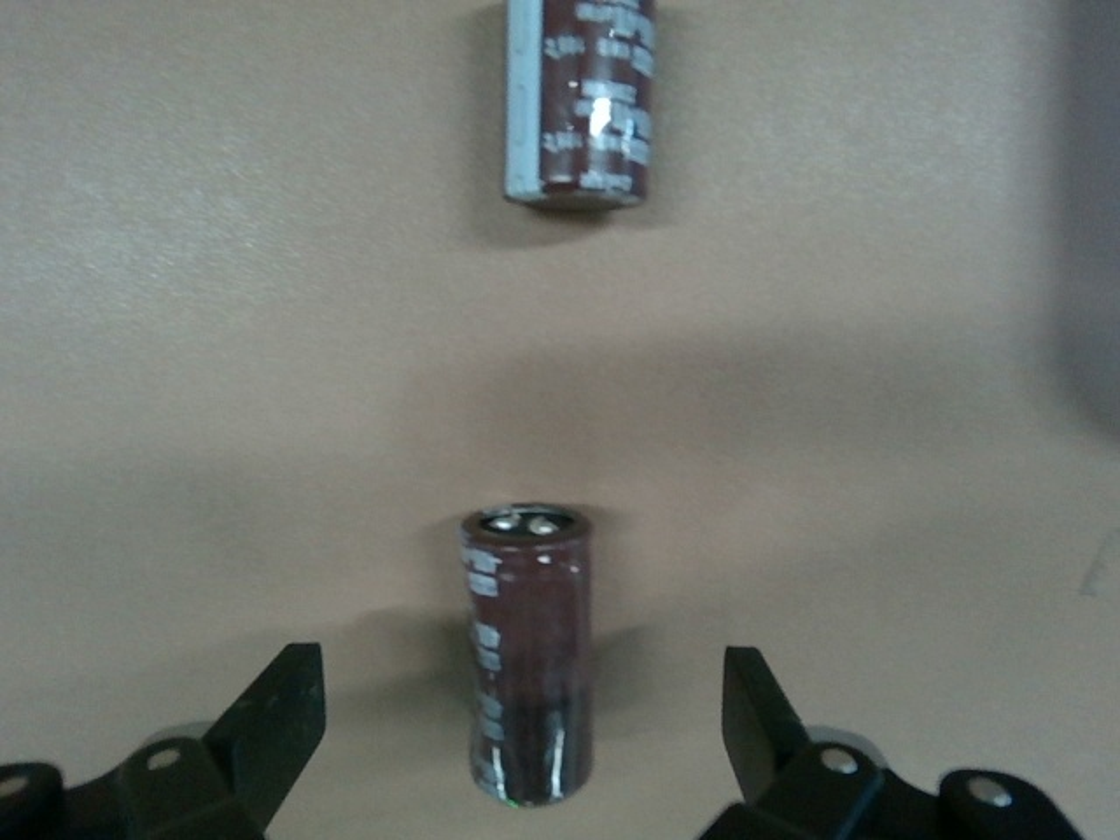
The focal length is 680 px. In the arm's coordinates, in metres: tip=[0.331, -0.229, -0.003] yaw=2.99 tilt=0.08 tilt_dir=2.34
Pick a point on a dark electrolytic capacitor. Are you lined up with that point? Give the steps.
Dark electrolytic capacitor: pixel (525, 657)
Going straight down, the gripper lands at: (523, 683)
Gap right in the image ≈ 0.001 m
Gap up in the image ≈ 0.016 m
Image right, in the arm's axes = (cos(yaw), sin(yaw)) = (cos(2.99), sin(2.99)) = (-0.989, 0.151)
Image up, in the arm's axes = (-sin(yaw), cos(yaw)) = (-0.151, -0.989)
Move = gap right × image right + gap up × image up = 0.001 × (-0.989, 0.151) + 0.016 × (-0.151, -0.989) = (-0.003, -0.016) m
Target = tip + move = (0.331, -0.229) + (-0.003, -0.016) = (0.328, -0.245) m
Distance to move = √((-0.003)² + (-0.016)²) = 0.016 m
Lined up (within 0.02 m)? 0.016 < 0.02, so yes
